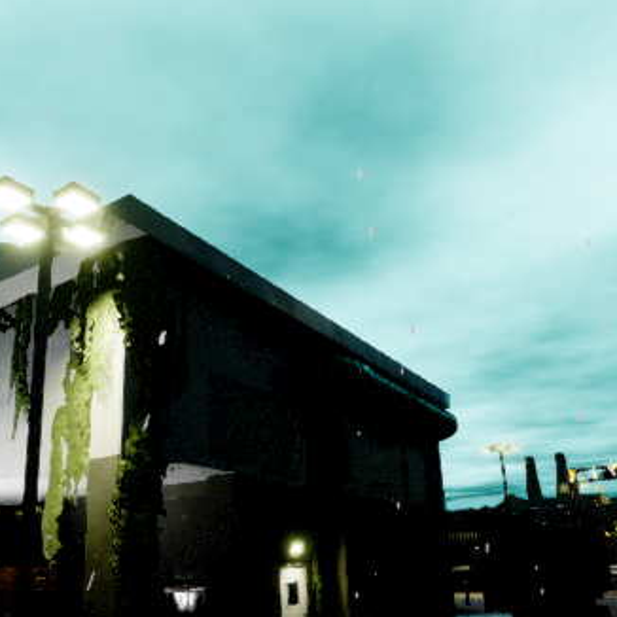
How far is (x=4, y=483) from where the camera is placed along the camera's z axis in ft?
51.3

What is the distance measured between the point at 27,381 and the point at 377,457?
14648mm

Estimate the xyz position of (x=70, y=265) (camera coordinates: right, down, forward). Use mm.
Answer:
(-5949, -935, 15232)

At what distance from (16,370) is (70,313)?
96.2 inches

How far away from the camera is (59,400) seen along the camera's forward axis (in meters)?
14.7

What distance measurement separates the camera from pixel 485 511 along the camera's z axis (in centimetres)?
7195

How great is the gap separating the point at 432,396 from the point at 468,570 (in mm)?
19445

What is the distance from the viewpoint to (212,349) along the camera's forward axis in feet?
55.4

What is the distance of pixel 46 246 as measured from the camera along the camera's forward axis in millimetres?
12497

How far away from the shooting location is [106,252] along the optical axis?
14399 millimetres

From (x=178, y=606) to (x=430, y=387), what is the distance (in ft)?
55.6

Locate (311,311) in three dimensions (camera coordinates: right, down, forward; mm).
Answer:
(33, 259, 20144)

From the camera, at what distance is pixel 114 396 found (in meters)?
12.9

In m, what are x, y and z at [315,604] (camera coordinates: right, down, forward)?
(0.18, 9.46, 17.96)

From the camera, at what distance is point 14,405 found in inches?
614

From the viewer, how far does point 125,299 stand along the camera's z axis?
538 inches
